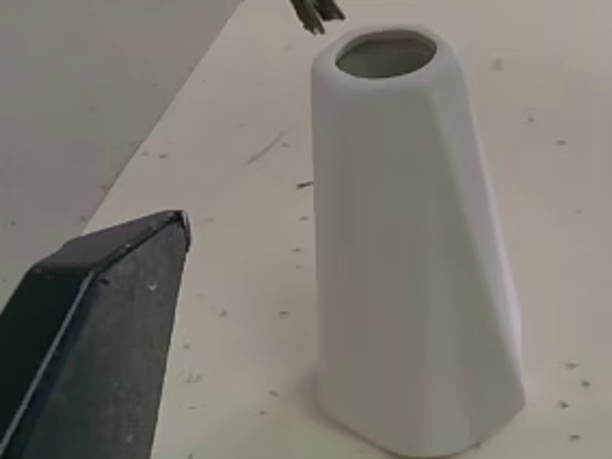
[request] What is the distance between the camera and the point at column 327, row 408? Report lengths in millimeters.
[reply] 317 mm.
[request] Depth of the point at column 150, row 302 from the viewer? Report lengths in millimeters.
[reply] 93 mm.
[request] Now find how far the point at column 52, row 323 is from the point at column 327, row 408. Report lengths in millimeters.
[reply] 251 mm.
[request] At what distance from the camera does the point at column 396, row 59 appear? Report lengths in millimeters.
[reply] 244 mm.
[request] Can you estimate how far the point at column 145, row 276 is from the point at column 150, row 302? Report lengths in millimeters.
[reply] 3 mm.
